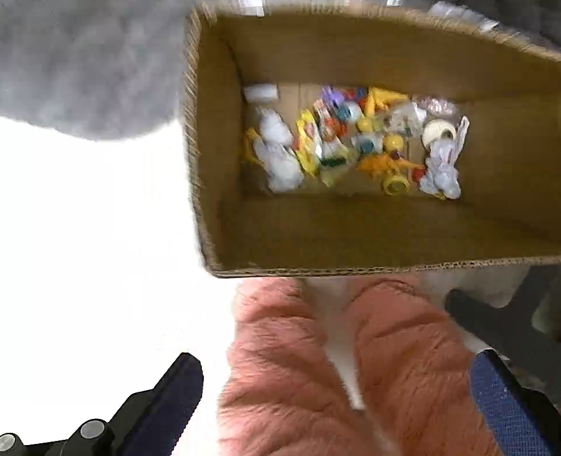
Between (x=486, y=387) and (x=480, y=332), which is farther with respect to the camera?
(x=480, y=332)

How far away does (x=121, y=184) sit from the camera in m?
0.596

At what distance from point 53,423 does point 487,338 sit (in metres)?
1.038

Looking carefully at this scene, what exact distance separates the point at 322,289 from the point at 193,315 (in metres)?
0.254

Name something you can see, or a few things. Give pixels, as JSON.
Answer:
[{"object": "crumpled white tissue", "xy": [279, 159]}, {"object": "grey quilted sofa cover", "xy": [48, 3]}, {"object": "knotted white plastic bag", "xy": [444, 165]}, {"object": "tall cardboard box", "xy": [539, 165]}]

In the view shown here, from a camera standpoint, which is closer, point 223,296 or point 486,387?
point 486,387

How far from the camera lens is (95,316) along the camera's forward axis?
2.099ft

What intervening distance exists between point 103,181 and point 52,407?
58.8cm

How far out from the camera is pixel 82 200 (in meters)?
0.595

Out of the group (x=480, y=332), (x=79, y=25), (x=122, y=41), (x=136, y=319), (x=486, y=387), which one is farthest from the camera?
(x=136, y=319)

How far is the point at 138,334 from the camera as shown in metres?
0.653

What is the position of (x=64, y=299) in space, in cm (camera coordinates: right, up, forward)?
(-45.4, -13.1, 62.8)

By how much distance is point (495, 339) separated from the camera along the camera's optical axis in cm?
50.4

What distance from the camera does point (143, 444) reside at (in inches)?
2.62

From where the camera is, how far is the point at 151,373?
2.201ft

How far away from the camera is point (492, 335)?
514 millimetres

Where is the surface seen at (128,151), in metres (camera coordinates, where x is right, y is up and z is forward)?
(-0.273, 0.139, 0.582)

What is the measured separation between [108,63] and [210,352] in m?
0.584
